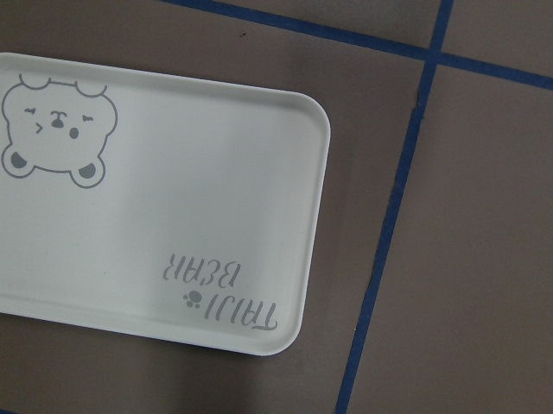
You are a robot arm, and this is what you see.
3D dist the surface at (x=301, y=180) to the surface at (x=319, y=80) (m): 0.09
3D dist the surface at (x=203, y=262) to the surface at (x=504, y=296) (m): 0.26
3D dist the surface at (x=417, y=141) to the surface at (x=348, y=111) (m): 0.06
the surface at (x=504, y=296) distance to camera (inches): 13
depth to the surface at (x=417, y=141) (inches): 13
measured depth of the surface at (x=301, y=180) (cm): 34
